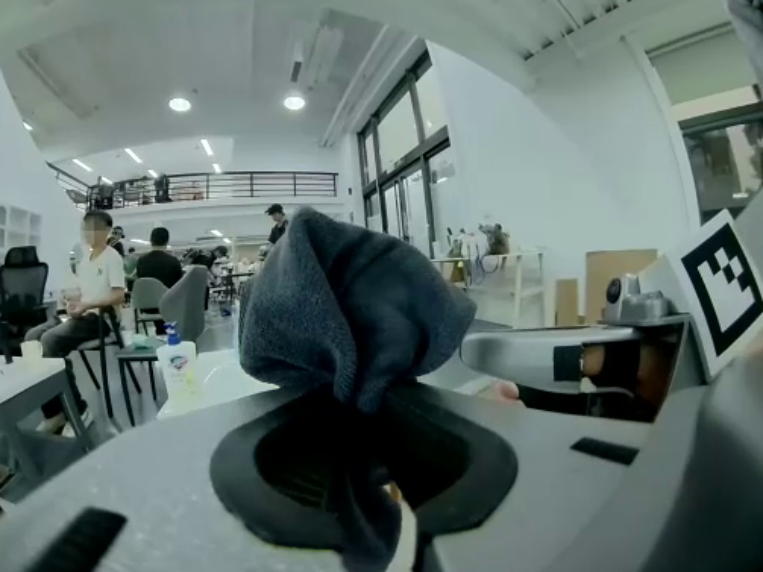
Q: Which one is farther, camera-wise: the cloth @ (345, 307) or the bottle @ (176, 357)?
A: the bottle
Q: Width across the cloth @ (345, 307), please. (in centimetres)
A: around 7.1 cm
